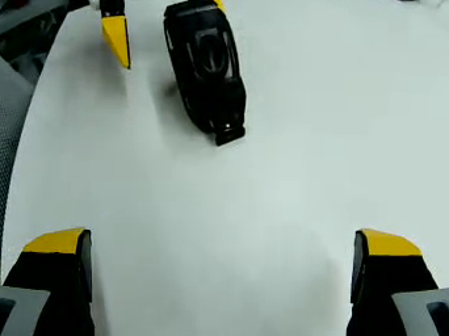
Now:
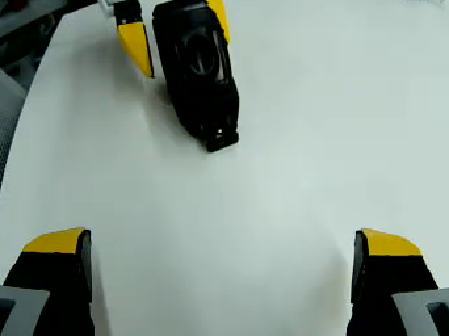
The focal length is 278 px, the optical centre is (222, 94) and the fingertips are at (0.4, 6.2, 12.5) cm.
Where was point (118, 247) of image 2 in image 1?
[121, 247]
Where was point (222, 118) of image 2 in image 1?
[230, 114]
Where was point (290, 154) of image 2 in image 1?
[292, 150]
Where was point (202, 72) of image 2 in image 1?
[213, 70]
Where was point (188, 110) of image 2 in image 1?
[199, 107]
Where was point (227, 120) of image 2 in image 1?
[234, 117]
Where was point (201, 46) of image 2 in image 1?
[213, 46]
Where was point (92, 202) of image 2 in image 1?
[102, 197]
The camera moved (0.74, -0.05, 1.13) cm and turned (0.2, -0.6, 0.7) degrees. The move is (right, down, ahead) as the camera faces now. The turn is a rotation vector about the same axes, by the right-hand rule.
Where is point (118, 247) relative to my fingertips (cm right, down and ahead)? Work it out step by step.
Same point in image 1: (121, 247)
Lens distortion: too large to triangulate
Depth by eye ~ 14.4 cm
Right of the camera ~ -6.4 cm
Down from the camera ~ 9.4 cm
From the fingertips = (right, down, depth) - fingertips = (-6.4, 9.4, 14.4) - (0.4, 6.2, 12.5) = (-6.8, 3.2, 1.9) cm
Between the fingers? no
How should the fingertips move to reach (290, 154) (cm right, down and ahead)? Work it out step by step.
Same point in image 1: (292, 150)
Lens distortion: small
Without the rotation = (292, 150) rotated by (-0.2, 0.6, -0.7) degrees = (296, 150)
Disparity in x = 296 - 290 = 6 px, too small to triangulate
Depth by eye ~ 18.7 cm
Right of the camera ~ 4.8 cm
Down from the camera ~ 4.2 cm
From the fingertips = (right, down, depth) - fingertips = (4.8, 4.2, 18.7) - (0.4, 6.2, 12.5) = (4.4, -2.0, 6.2) cm
Between the fingers? no
